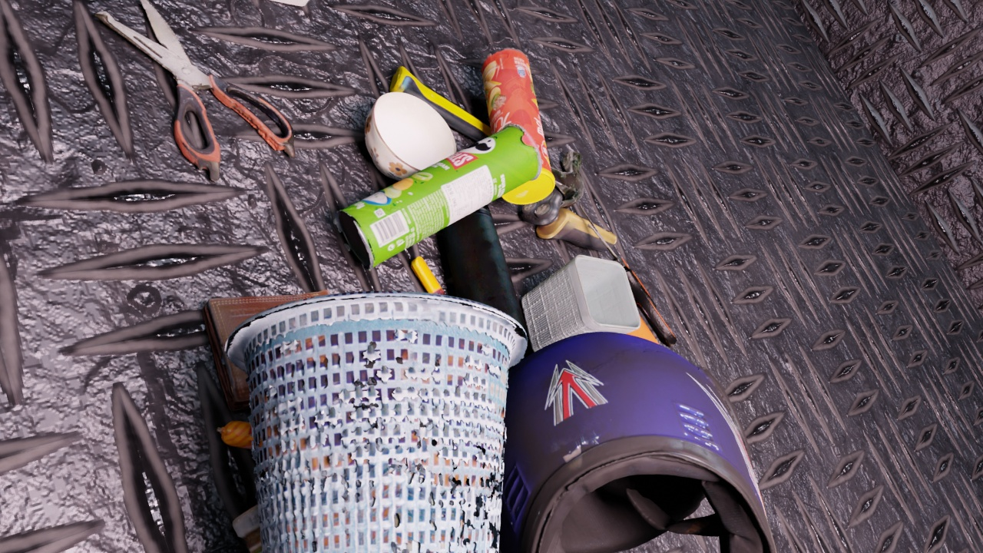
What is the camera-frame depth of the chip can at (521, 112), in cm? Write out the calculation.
Opposite edges: (506, 48), (532, 204)
Actual span across the view ≈ 20.9 cm
Span in pixels = √((532 - 506)² + (204 - 48)²) = 158 px
Focal length ≈ 700 px
Distance = focal length · actual span / span in pixels = 700 · 20.9 / 158 = 92.6 cm
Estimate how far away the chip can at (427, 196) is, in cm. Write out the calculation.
Opposite edges: (348, 245), (534, 147)
Actual span across the view ≈ 23.0 cm
Span in pixels = √((534 - 348)² + (245 - 147)²) = 210 px
Distance = focal length · actual span / span in pixels = 700 · 23.0 / 210 = 76.7 cm
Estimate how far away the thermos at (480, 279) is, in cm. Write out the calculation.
Opposite edges: (480, 208), (524, 337)
Actual span across the view ≈ 15.7 cm
Span in pixels = √((524 - 480)² + (337 - 208)²) = 136 px
Distance = focal length · actual span / span in pixels = 700 · 15.7 / 136 = 80.8 cm
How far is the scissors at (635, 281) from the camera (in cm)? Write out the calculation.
Opposite edges: (584, 214), (667, 346)
Actual span across the view ≈ 21.3 cm
Span in pixels = √((667 - 584)² + (346 - 214)²) = 156 px
Distance = focal length · actual span / span in pixels = 700 · 21.3 / 156 = 95.6 cm
